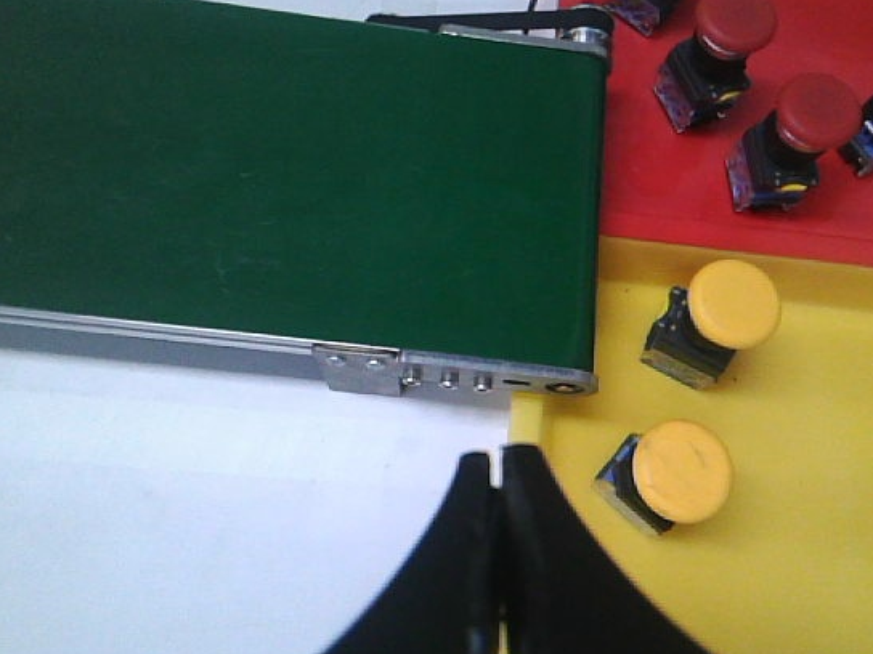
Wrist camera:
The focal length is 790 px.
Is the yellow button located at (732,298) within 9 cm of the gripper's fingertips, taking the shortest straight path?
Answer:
No.
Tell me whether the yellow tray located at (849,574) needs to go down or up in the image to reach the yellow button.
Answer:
Up.
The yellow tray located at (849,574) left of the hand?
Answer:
No.
